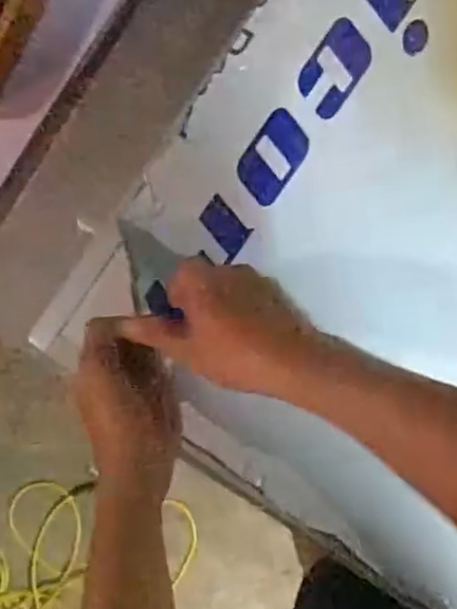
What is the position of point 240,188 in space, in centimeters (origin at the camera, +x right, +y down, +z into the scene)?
(1.0, -9.2, 55.1)

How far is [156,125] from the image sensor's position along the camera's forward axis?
58.2cm

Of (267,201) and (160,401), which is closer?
(160,401)

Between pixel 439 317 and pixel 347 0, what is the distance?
0.259 metres

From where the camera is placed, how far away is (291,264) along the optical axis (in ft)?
1.827

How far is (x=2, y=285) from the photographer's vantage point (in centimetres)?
58.8

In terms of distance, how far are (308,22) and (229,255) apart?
0.190 meters

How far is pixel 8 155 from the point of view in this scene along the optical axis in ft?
1.934

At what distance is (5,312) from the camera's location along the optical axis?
0.584m

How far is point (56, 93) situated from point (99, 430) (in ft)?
0.963

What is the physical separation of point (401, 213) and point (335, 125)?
0.288 ft

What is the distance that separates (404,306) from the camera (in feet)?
1.815

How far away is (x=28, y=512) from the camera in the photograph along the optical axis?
55.67 inches

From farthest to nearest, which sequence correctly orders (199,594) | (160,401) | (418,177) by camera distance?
(199,594)
(418,177)
(160,401)

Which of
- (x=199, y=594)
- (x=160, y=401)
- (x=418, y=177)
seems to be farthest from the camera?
(x=199, y=594)

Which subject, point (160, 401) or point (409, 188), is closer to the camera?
point (160, 401)

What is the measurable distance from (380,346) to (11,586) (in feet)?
3.781

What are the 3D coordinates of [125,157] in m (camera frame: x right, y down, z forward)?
(-0.087, -0.124, 0.588)

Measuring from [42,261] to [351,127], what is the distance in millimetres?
279

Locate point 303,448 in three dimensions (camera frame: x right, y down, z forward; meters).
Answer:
(0.064, 0.124, 0.572)

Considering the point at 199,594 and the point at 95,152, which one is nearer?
the point at 95,152

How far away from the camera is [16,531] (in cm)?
140.7

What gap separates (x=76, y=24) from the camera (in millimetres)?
578
